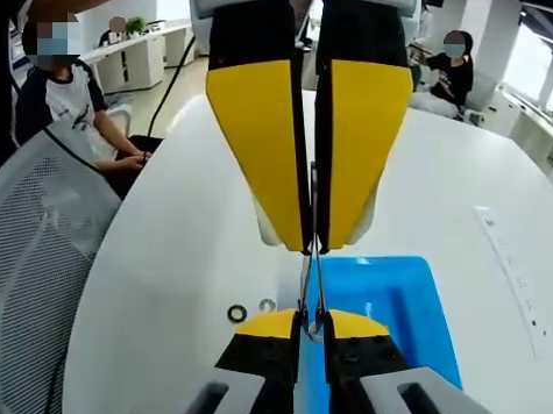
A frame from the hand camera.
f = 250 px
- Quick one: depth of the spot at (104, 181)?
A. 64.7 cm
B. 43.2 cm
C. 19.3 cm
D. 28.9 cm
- D
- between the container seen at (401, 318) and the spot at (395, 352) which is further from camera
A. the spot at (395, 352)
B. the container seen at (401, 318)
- B
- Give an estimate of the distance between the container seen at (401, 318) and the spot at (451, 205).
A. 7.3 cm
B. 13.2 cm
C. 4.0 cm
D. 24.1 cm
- D
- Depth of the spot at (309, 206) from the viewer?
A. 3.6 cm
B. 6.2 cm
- B
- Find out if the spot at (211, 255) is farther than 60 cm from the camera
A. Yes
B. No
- B
